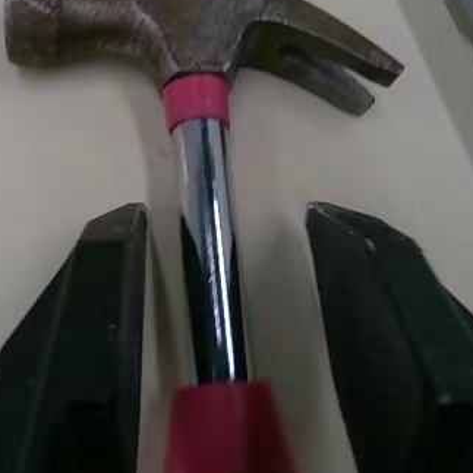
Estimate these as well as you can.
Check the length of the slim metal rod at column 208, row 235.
Roughly 4.3 cm.
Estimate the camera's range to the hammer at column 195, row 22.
Roughly 10.7 cm.
